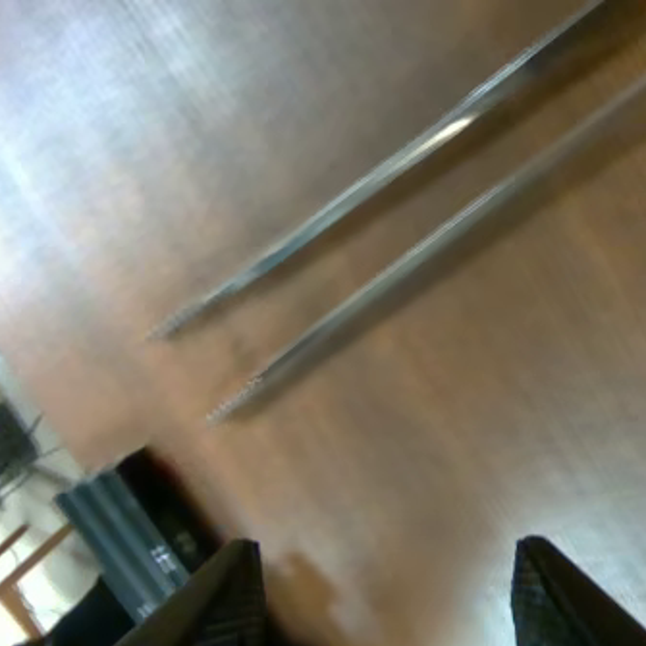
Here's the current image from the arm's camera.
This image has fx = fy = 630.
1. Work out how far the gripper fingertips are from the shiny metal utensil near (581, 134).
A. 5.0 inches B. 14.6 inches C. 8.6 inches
A
